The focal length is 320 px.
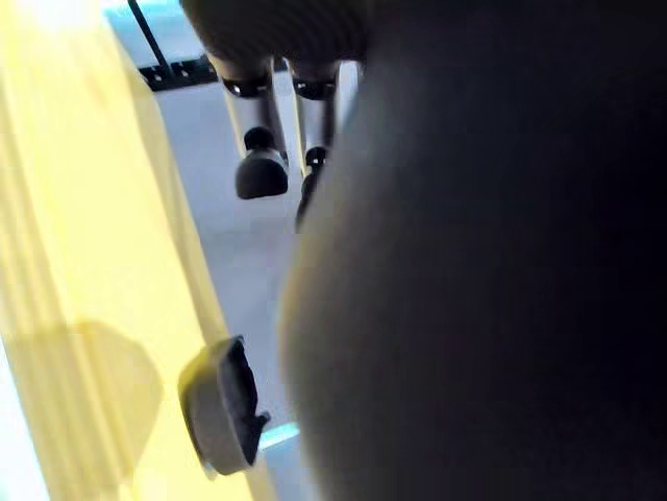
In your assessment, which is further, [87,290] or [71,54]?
[71,54]

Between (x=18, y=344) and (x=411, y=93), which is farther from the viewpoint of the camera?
(x=18, y=344)

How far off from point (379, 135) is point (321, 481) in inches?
2.64

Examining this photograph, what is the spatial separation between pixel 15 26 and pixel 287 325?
17.0 cm

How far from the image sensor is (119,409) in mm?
111

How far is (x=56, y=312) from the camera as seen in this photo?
99 millimetres

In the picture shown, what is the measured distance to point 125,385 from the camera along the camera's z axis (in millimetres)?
127

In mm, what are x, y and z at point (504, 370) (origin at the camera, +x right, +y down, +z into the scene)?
(22, 13, 44)

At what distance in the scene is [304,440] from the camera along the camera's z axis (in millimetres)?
67

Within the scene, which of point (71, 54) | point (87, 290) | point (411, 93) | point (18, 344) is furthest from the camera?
point (71, 54)

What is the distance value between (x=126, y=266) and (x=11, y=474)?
10.3cm

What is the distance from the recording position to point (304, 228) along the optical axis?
0.202 feet

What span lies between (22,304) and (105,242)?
0.236ft

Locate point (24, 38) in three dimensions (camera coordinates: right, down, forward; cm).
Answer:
(-12.8, -9.4, 13.0)

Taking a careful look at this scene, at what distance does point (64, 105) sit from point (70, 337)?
0.382 feet

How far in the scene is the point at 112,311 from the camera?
0.476 ft

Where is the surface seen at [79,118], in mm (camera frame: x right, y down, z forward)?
(-130, -76, 164)

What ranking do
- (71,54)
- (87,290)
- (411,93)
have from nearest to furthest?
1. (411,93)
2. (87,290)
3. (71,54)

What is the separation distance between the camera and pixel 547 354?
0.041m

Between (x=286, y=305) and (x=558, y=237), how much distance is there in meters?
0.045

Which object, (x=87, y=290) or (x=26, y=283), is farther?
(x=87, y=290)

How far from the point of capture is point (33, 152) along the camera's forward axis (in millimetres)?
119

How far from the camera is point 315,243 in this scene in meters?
0.060
